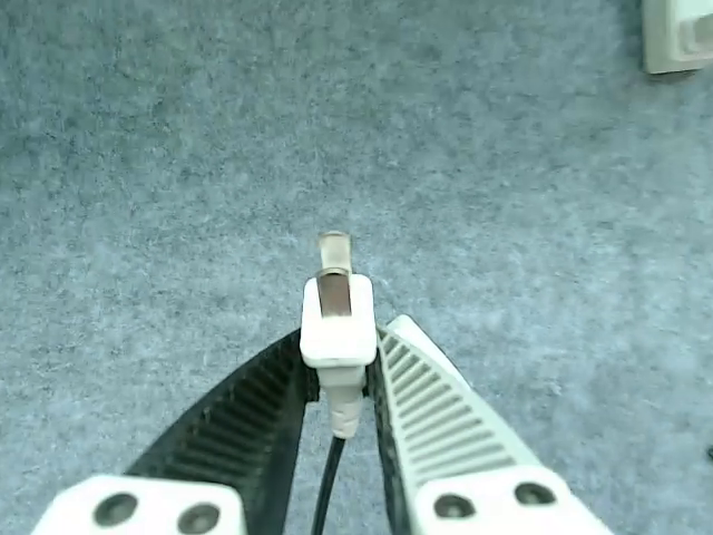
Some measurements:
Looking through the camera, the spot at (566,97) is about 0.229m away.
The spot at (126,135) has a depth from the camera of 0.224m.
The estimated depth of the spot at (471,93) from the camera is 0.227m.
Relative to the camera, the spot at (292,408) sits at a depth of 0.106m.
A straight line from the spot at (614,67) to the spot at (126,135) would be 0.221m long.
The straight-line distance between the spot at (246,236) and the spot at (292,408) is 0.137m.
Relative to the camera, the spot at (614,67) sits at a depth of 0.228m.
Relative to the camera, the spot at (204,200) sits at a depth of 0.228m.
